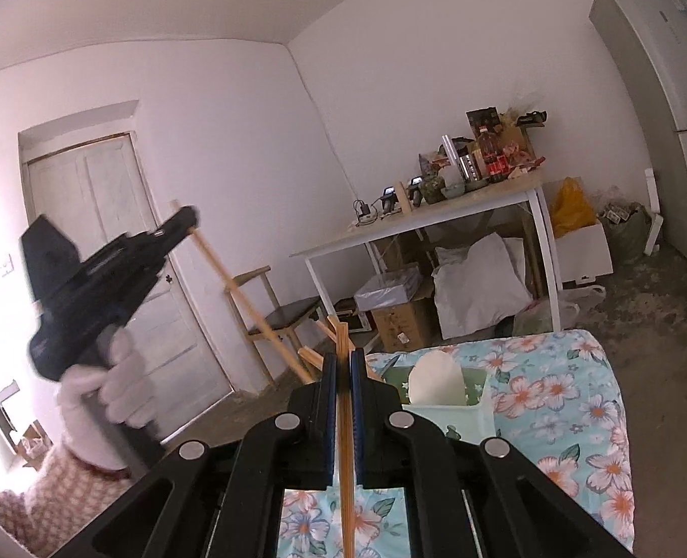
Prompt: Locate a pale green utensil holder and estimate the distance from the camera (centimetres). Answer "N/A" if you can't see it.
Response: (x=472, y=410), 24 cm

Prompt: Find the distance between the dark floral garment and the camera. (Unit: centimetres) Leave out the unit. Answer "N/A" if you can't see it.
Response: N/A

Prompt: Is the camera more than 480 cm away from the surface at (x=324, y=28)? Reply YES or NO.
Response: NO.

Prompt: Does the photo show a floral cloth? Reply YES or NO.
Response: YES.

